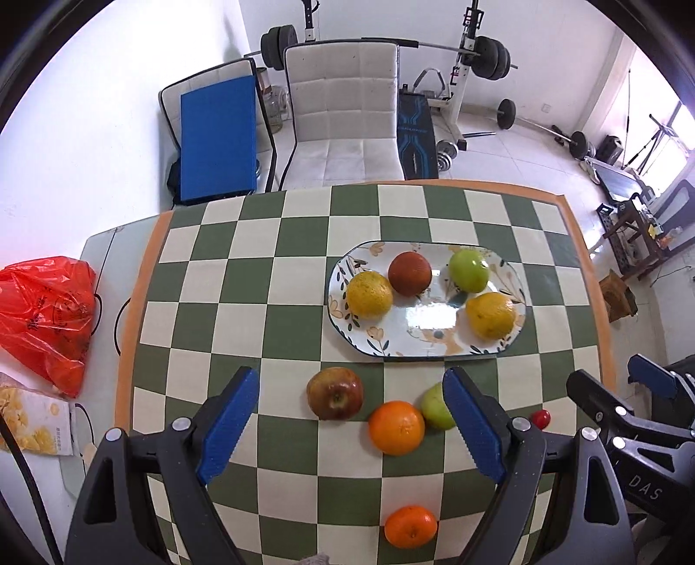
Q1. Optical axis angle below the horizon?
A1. 66 degrees.

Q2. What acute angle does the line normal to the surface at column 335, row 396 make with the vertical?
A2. 9 degrees.

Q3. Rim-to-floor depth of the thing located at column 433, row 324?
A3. 2 centimeters.

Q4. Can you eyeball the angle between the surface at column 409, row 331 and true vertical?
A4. 84 degrees.

